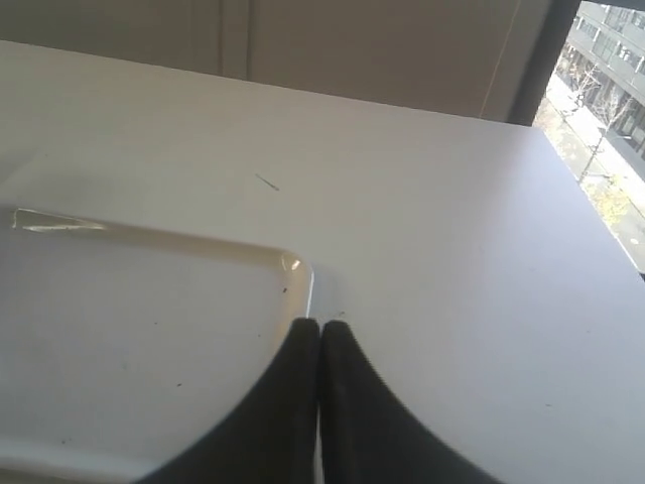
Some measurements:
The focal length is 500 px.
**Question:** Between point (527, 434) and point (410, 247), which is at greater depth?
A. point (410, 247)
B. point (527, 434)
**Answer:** A

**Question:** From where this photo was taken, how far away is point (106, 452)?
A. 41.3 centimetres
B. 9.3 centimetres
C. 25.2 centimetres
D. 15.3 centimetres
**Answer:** C

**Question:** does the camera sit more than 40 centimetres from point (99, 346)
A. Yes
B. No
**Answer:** B

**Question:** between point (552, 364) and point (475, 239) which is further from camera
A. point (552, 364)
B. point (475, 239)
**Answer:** B

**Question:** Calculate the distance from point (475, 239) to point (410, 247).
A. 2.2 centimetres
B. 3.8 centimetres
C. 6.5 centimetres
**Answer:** C

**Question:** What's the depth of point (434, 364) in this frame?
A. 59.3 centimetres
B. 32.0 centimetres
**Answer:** B

